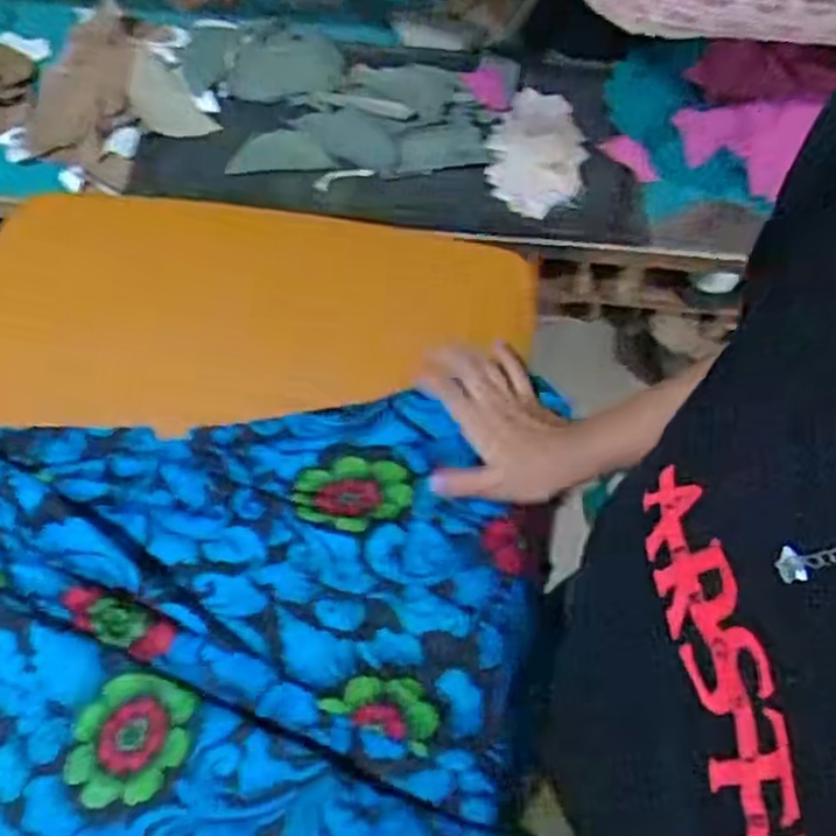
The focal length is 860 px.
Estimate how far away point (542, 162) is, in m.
0.90
